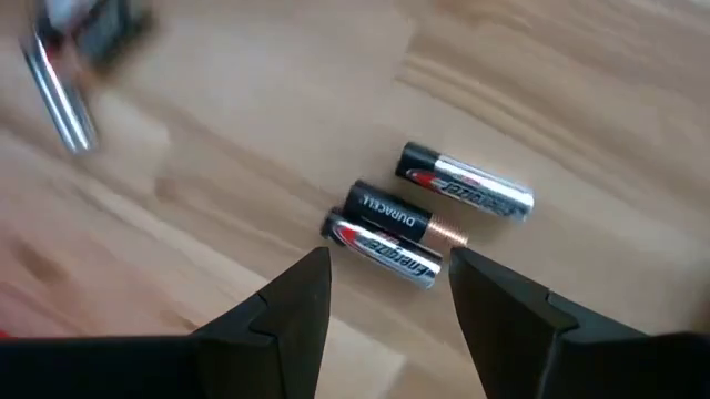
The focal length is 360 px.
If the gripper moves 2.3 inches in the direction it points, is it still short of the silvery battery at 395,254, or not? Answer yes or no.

no

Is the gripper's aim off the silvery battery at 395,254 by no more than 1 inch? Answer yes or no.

yes

